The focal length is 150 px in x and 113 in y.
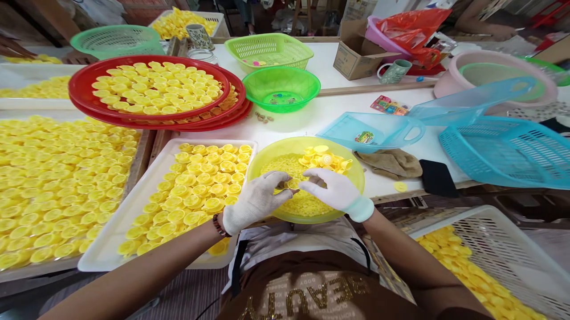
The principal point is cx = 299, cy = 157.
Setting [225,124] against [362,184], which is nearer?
[362,184]

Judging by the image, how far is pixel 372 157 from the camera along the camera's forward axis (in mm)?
478

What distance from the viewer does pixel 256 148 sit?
1.394 ft

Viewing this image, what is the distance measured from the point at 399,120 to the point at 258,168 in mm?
538

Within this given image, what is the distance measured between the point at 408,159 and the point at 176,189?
0.675m

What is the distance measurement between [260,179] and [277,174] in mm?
31

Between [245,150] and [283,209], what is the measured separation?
241 millimetres

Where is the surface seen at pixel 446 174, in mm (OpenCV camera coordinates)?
(455, 71, 453)

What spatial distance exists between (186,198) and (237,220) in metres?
0.195

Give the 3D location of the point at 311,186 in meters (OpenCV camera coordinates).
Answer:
(0.021, 0.073, 0.270)

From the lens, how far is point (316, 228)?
43.0 cm

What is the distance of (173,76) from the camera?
435 mm

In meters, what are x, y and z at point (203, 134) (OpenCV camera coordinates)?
(-0.336, -0.105, 0.511)

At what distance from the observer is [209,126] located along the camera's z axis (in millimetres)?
468

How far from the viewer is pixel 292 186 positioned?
0.996 ft

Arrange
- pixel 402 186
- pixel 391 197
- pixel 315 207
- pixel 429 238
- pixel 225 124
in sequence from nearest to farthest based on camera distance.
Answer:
1. pixel 315 207
2. pixel 391 197
3. pixel 402 186
4. pixel 225 124
5. pixel 429 238

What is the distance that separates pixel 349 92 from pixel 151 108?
70.4cm

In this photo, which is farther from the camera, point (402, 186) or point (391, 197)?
point (402, 186)

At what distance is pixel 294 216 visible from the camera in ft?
1.031

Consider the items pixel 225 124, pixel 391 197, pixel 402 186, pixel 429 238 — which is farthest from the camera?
pixel 429 238

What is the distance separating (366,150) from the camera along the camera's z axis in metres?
0.491

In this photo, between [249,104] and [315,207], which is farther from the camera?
[249,104]

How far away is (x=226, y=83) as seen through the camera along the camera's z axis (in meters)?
0.456
